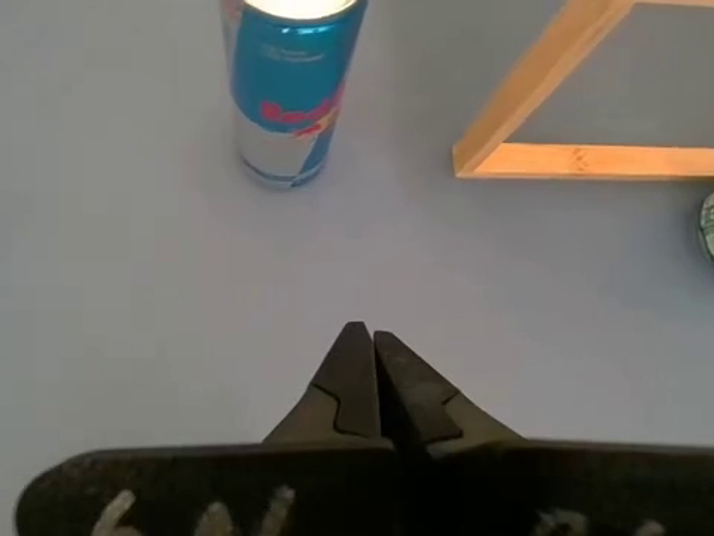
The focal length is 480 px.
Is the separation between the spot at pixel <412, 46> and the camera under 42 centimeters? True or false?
True.
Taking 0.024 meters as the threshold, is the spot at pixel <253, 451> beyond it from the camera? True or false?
True.
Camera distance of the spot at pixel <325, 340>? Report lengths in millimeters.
About 256 millimeters.
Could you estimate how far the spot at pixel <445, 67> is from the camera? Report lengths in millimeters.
About 315 millimeters.
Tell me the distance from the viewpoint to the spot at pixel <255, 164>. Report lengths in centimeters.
About 25.0 centimeters.
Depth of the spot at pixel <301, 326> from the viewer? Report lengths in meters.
About 0.256 meters.
